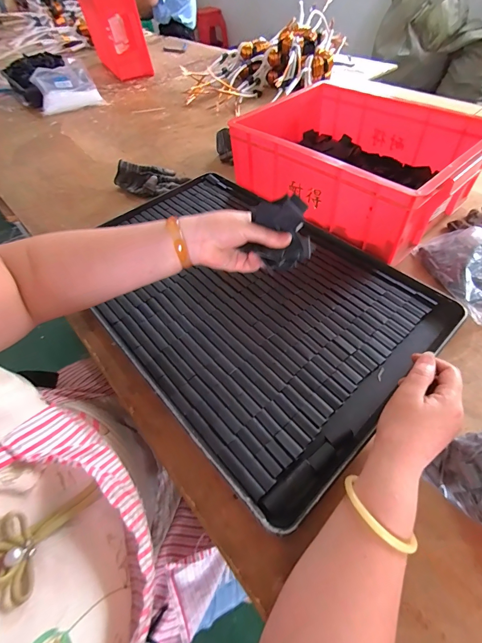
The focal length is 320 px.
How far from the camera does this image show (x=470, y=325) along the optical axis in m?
0.459

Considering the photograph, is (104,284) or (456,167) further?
(456,167)

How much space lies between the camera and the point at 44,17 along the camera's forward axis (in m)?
1.929

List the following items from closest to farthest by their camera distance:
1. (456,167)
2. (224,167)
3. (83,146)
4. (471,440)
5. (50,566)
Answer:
(50,566) < (471,440) < (456,167) < (224,167) < (83,146)

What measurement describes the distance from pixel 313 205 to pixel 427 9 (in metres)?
2.415

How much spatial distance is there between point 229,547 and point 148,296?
0.353 meters

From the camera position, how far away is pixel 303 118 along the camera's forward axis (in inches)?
27.86

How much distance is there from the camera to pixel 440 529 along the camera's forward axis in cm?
33.0

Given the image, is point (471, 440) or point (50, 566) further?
point (471, 440)

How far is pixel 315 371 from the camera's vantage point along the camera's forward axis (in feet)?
1.388

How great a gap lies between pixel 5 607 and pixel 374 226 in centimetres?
56.9

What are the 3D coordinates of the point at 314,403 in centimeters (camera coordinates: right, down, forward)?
(9.0, 9.9, 40.1)

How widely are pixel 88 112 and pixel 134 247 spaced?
1.067 meters

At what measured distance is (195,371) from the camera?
43.8 centimetres

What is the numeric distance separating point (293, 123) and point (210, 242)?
0.505m

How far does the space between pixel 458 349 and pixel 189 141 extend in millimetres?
841

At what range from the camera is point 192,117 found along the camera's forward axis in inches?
39.42

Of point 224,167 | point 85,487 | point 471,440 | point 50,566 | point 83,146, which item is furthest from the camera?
point 83,146

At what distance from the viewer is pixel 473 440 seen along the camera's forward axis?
321 mm

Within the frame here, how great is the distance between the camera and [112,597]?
0.793ft

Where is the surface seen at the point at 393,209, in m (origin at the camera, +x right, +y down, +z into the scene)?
(0.224, -0.165, 0.460)

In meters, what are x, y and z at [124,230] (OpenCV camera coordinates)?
(-0.134, -0.105, 0.367)

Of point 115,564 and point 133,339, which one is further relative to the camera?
point 133,339
